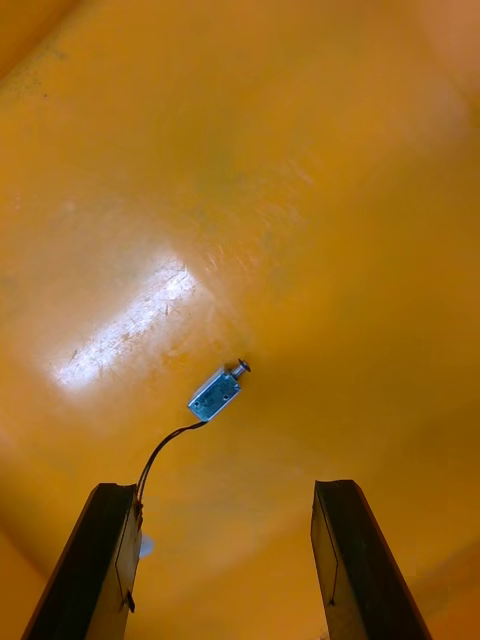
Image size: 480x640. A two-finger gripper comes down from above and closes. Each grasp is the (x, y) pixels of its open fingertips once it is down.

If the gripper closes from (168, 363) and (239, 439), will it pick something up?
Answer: Yes

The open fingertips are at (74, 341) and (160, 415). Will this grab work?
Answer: No

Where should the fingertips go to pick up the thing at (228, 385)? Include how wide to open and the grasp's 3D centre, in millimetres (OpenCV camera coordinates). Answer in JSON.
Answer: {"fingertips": [[187, 362], [244, 419]], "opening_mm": 33, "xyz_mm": [-6, 33, 160]}

